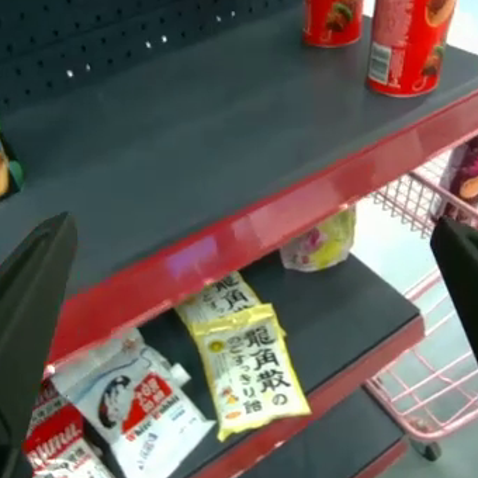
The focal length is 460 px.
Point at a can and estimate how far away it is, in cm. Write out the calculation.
Location: (412, 11)
Edges: (371, 34), (445, 46)
Size in pixels = sqrt((445 - 371)**2 + (46 - 34)**2) = 75 px
Real size ~ 6.2 cm
Depth = focal length * real size / size in pixels = 460 * 6.2 / 75 = 38.0 cm
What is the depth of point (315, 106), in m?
0.412
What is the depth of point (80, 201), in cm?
36.2
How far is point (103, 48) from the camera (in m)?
0.510
